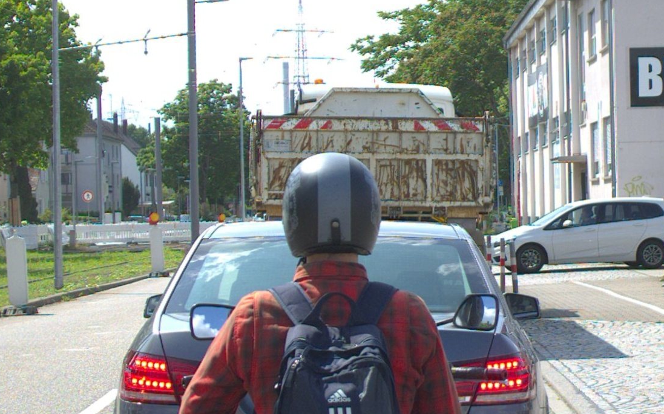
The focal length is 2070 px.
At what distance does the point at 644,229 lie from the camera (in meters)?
46.2

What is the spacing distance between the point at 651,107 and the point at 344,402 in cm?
4544

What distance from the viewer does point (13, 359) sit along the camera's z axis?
21.1m

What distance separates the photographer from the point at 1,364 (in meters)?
20.6

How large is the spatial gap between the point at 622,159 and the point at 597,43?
291 inches

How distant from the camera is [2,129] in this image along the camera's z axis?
73507 mm

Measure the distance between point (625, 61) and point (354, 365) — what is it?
47.4 metres

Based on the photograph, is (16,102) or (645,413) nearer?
(645,413)

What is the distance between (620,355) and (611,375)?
2.16 metres

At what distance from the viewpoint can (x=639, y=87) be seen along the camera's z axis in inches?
1943

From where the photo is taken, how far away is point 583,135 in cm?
6360

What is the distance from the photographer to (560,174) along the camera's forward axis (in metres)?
72.1

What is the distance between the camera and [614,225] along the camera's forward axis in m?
46.1

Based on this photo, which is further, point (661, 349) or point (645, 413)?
point (661, 349)

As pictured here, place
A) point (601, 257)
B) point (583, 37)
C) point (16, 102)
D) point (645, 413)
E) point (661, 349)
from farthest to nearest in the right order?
point (16, 102) → point (583, 37) → point (601, 257) → point (661, 349) → point (645, 413)

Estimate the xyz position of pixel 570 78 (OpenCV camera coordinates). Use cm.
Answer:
(782, -421, 6782)

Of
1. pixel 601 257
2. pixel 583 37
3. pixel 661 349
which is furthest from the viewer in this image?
pixel 583 37

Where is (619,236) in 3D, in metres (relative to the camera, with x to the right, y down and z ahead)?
(6.42, 0.66, 46.08)

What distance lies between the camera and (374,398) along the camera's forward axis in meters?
4.59

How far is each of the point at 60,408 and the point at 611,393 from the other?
14.2 feet

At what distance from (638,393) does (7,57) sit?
59849 millimetres

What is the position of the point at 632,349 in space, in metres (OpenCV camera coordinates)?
(3.08, 1.46, 21.15)

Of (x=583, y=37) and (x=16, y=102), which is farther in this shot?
(x=16, y=102)
